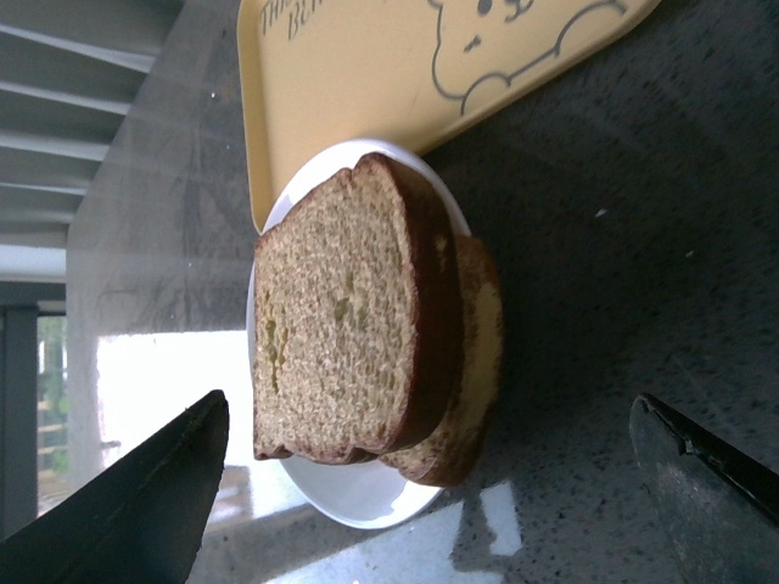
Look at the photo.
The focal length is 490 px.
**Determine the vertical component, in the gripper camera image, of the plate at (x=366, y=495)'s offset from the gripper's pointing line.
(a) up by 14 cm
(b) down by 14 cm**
b

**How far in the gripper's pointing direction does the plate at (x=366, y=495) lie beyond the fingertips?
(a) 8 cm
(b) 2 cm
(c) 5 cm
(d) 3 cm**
a

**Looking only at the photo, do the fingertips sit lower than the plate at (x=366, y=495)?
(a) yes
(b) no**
b

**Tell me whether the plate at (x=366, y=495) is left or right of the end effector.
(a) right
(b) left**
b

